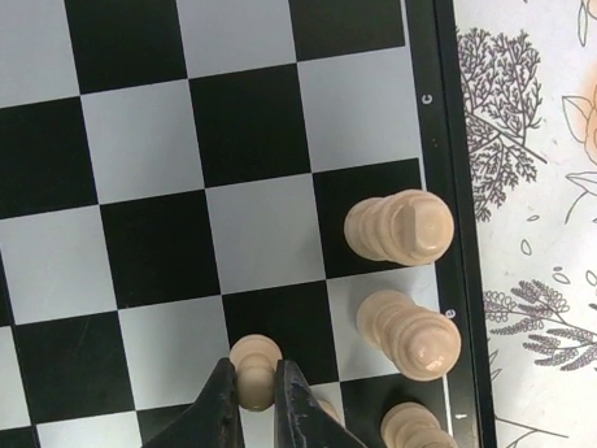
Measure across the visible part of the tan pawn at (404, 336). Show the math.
True span ≈ 1.4 cm
Endpoints: (387, 356), (429, 310)
Span in pixels = √((429 - 387)² + (356 - 310)²) = 62 px
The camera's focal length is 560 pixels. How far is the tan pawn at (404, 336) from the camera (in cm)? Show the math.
Depth = focal length · true span / span in pixels = 560 · 1.4 / 62 = 12.6 cm
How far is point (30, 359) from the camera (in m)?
0.170
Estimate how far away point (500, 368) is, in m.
0.189
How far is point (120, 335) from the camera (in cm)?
17.0
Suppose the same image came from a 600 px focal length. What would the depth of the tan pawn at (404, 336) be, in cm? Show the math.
Depth = focal length · true span / span in pixels = 600 · 1.4 / 62 = 13.5 cm
